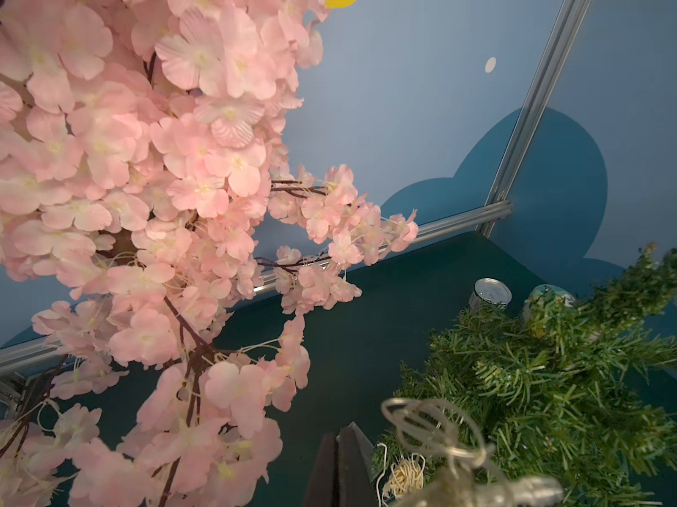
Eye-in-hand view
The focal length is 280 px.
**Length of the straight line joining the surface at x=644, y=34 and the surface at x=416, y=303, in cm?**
It's about 58.2 cm.

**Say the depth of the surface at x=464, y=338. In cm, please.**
26.2 cm.

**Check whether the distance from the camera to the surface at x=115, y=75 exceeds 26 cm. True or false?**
false

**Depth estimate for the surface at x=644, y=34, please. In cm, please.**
50.3 cm or so.

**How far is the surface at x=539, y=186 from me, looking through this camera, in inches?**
Roughly 27.6 in from the viewpoint.

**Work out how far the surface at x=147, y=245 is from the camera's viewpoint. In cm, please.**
22.6 cm.

